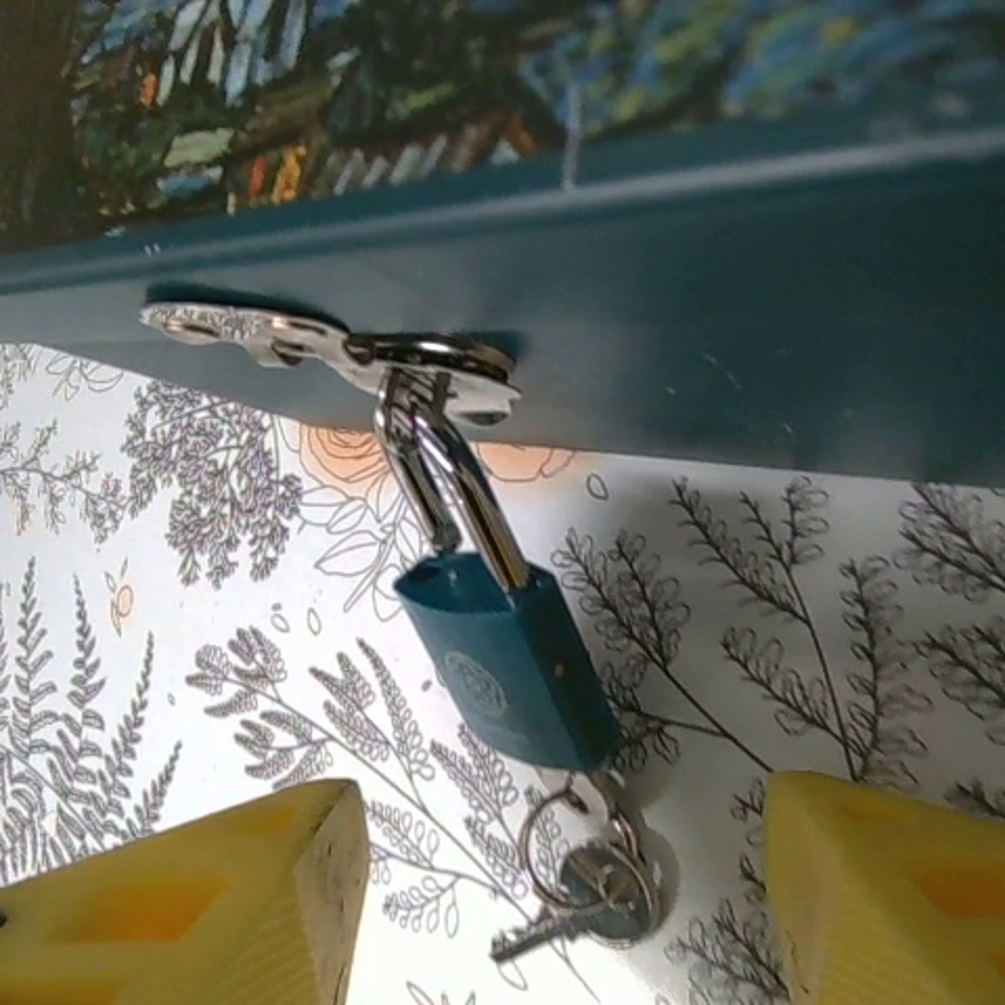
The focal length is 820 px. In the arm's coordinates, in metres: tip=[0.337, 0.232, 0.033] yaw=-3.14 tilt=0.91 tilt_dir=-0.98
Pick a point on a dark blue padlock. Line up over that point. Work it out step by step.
Dark blue padlock: pixel (509, 660)
Spot straight below the gripper: (648, 801)
Offset right in the picture ≈ 0.000 m
Offset up in the picture ≈ 0.017 m
Picture right, in the arm's axes = (cos(yaw), sin(yaw)) = (cos(-3.14), sin(-3.14)) = (-1.000, -0.002)
Picture up, in the arm's axes = (-sin(yaw), cos(yaw)) = (0.002, -1.000)
Move = offset right * picture right + offset up * picture up = 0.000 * (-1.000, -0.002) + 0.017 * (0.002, -1.000) = (0.000, -0.017) m
Goal = tip + move = (0.337, 0.232) + (0.000, -0.017) = (0.337, 0.215) m
Distance to move = sqrt(0.000^2 + (-0.017)^2) = 0.017 m
Lined up already (within 0.02 m)? 0.017 < 0.02, so yes
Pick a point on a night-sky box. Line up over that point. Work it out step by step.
Night-sky box: pixel (717, 233)
Spot straight below the gripper: (648, 801)
Offset right in the picture ≈ 0.045 m
Offset up in the picture ≈ 0.031 m
Picture right, in the arm's axes = (cos(yaw), sin(yaw)) = (cos(-3.14), sin(-3.14)) = (-1.000, -0.002)
Picture up, in the arm's axes = (-sin(yaw), cos(yaw)) = (0.002, -1.000)
Move = offset right * picture right + offset up * picture up = 0.045 * (-1.000, -0.002) + 0.031 * (0.002, -1.000) = (-0.045, -0.031) m
Goal = tip + move = (0.337, 0.232) + (-0.045, -0.031) = (0.292, 0.201) m
Distance to move = sqrt((-0.045)^2 + (-0.031)^2) = 0.055 m
Lined up already (within 0.02 m)? 0.055 >= 0.02, so no
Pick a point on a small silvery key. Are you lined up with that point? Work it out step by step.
Small silvery key: pixel (591, 899)
Spot straight below the gripper: (648, 801)
Offset right in the picture ≈ -0.009 m
Offset up in the picture ≈ -0.012 m
Picture right, in the arm's axes = (cos(yaw), sin(yaw)) = (cos(-3.14), sin(-3.14)) = (-1.000, -0.002)
Picture up, in the arm's axes = (-sin(yaw), cos(yaw)) = (0.002, -1.000)
Move = offset right * picture right + offset up * picture up = -0.009 * (-1.000, -0.002) + (-0.012) * (0.002, -1.000) = (0.009, 0.012) m
Goal = tip + move = (0.337, 0.232) + (0.009, 0.012) = (0.346, 0.244) m
Distance to move = sqrt(0.009^2 + 0.012^2) = 0.015 m
Lined up (within 0.02 m)? 0.015 < 0.02, so yes
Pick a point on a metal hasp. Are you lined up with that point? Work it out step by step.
Metal hasp: pixel (329, 346)
Spot straight below the gripper: (648, 801)
Offset right in the picture ≈ 0.006 m (measured parallel to the ground, though from here the point appears left of the landing spot)
Offset up in the picture ≈ 0.041 m
Picture right, in the arm's axes = (cos(yaw), sin(yaw)) = (cos(-3.14), sin(-3.14)) = (-1.000, -0.002)
Picture up, in the arm's axes = (-sin(yaw), cos(yaw)) = (0.002, -1.000)
Move = offset right * picture right + offset up * picture up = 0.006 * (-1.000, -0.002) + 0.041 * (0.002, -1.000) = (-0.006, -0.041) m
Goal = tip + move = (0.337, 0.232) + (-0.006, -0.041) = (0.331, 0.191) m
Distance to move = sqrt((-0.006)^2 + (-0.041)^2) = 0.041 m
Lined up (within 0.02 m)? 0.041 >= 0.02, so no
